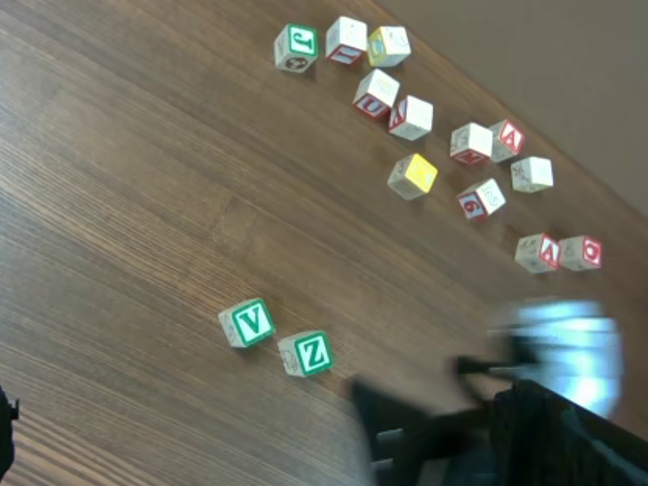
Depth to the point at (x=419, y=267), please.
51.6 cm.
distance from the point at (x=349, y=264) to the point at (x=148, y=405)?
21.5 cm.
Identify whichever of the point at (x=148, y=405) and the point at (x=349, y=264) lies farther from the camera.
The point at (x=349, y=264).
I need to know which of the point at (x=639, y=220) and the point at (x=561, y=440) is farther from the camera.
The point at (x=639, y=220).
